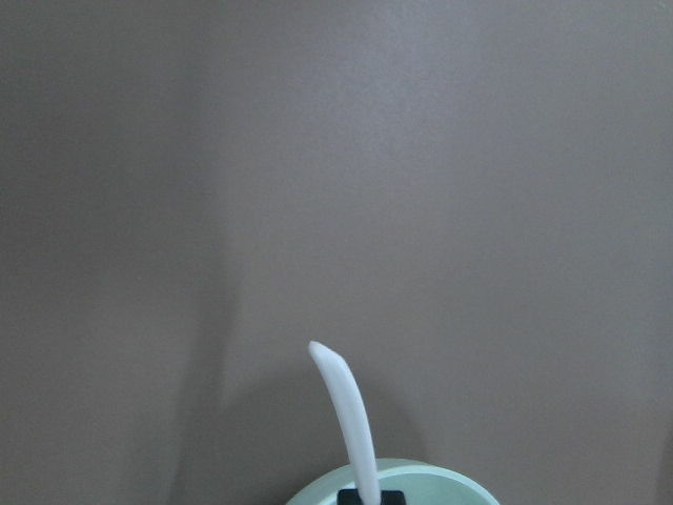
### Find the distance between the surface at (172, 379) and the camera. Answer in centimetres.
I'd say 21.5 centimetres.

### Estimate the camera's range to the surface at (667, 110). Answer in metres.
The depth is 0.347 metres.

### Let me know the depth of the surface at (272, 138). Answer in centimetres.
Depth: 23.7 centimetres.

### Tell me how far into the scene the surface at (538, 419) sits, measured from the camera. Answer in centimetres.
29.2 centimetres or so.

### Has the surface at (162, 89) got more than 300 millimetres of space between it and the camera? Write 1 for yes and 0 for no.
0

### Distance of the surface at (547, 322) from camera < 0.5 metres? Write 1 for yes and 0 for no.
1

